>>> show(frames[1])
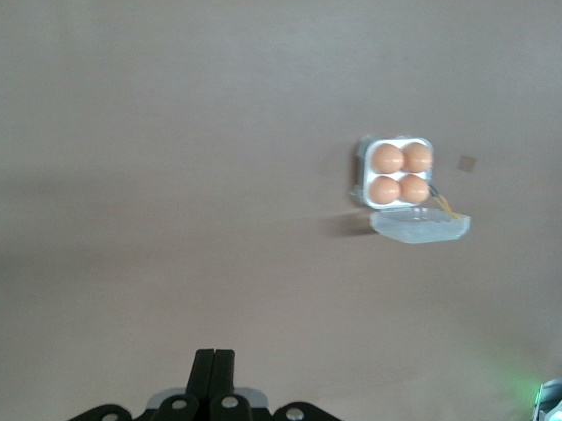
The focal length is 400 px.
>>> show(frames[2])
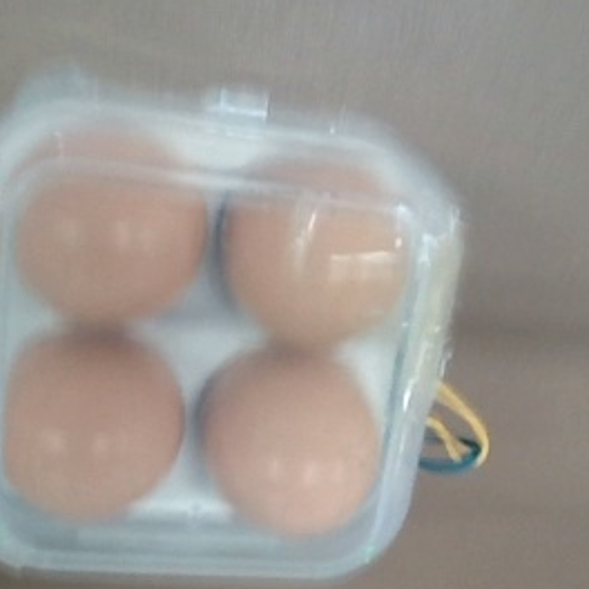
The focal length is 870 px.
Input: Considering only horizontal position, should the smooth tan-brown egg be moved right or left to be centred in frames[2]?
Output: Right
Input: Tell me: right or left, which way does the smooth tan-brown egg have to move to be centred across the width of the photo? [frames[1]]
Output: Left
